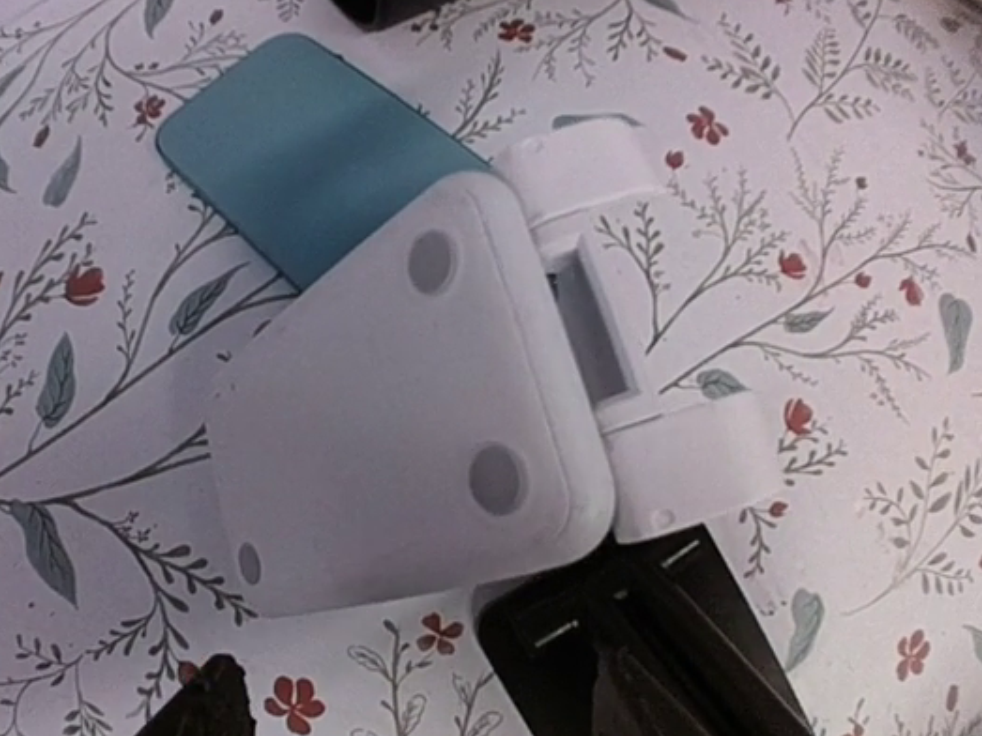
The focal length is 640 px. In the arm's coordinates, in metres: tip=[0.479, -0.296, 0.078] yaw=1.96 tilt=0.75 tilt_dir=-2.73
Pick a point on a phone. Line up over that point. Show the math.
Phone: at (295, 143)
Spot straight below the gripper: (429, 637)
Gap right in the image: about -0.043 m
Gap up in the image: about 0.153 m
Image right, in the arm's axes = (cos(yaw), sin(yaw)) = (cos(1.96), sin(1.96)) = (-0.379, 0.925)
Image up, in the arm's axes = (-sin(yaw), cos(yaw)) = (-0.925, -0.379)
Move = gap right * image right + gap up * image up = -0.043 * (-0.379, 0.925) + 0.153 * (-0.925, -0.379) = (-0.125, -0.098) m
New position = tip + move = (0.479, -0.296) + (-0.125, -0.098) = (0.354, -0.394) m
Distance to move = sqrt((-0.125)^2 + (-0.098)^2) = 0.159 m
Already lined up (within 0.02 m)? 0.159 >= 0.02, so no
